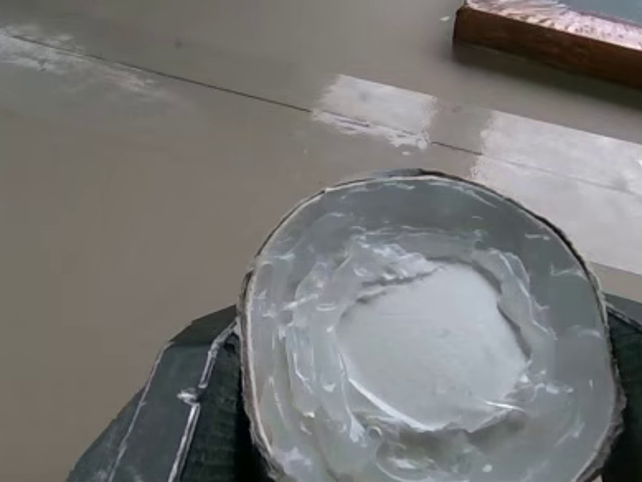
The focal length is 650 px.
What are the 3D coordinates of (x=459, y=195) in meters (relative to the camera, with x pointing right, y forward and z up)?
(0.021, 0.099, 0.007)

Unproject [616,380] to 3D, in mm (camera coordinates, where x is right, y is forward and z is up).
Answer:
(38, 81, -18)

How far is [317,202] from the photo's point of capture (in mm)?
95

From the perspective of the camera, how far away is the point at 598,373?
0.267 feet

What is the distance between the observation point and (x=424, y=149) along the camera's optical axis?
0.218 metres

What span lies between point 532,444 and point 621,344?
0.064 feet

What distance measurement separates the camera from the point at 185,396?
0.071m

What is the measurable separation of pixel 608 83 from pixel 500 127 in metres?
0.055

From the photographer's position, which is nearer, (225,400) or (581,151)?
(225,400)

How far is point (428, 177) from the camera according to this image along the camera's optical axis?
100mm

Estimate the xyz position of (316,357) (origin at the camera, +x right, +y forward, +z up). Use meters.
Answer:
(-0.001, 0.084, -0.015)

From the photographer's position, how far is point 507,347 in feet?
0.282

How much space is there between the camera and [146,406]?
2.77 inches

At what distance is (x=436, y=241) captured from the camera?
0.317 feet

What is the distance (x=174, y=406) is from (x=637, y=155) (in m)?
0.198

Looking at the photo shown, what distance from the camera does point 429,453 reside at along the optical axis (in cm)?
7.7

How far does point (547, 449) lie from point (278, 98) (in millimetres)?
177

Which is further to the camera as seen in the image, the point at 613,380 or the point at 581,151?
the point at 581,151

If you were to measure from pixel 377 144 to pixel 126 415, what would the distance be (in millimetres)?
162

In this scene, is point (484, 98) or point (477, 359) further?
point (484, 98)
